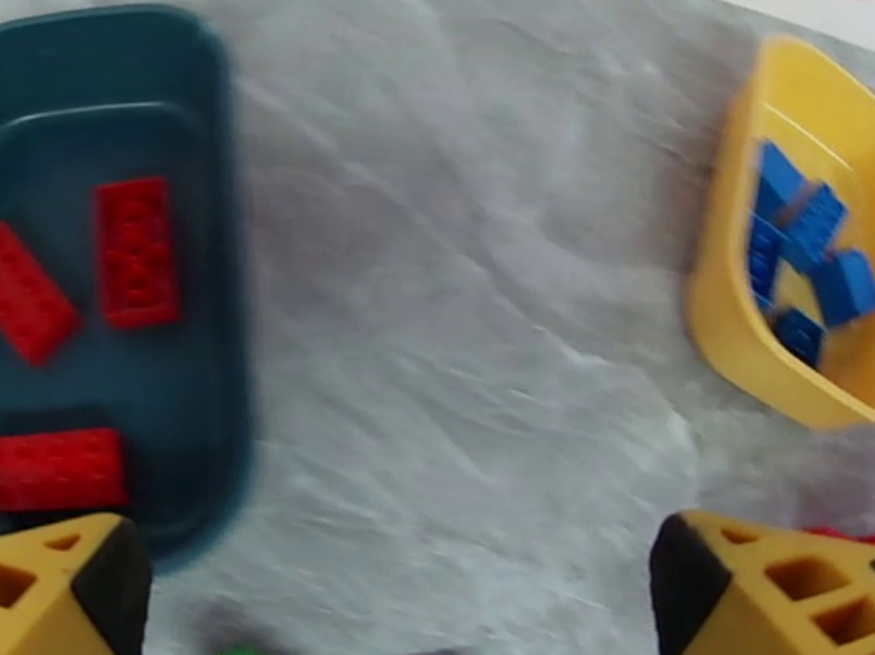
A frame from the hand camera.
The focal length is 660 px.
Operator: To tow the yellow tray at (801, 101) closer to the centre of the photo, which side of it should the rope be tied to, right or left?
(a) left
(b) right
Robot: (a) left
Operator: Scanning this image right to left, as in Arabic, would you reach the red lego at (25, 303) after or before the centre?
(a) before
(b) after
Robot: (b) after
